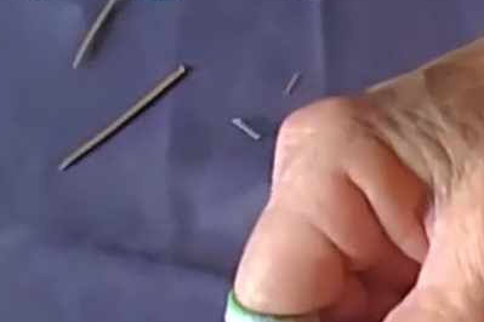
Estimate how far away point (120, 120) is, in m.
0.333
